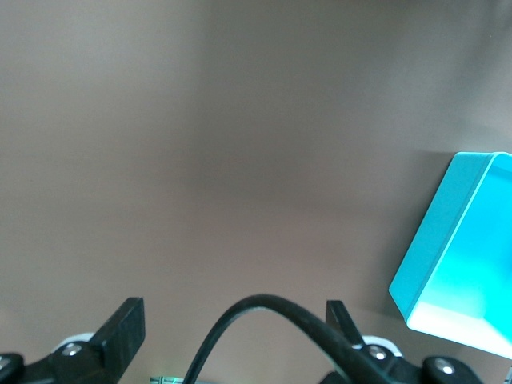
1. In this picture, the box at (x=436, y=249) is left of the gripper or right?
Going by the photo, right.
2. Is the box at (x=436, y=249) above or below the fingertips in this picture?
In the picture, the box at (x=436, y=249) is above the fingertips.
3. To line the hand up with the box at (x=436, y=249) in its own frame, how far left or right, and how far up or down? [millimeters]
It's 291 millimeters right and 64 millimeters down.
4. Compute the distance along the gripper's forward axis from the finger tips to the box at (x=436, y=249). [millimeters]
306 millimeters forward.
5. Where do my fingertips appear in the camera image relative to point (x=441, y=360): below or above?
The fingertips appear above point (x=441, y=360) in the camera image.
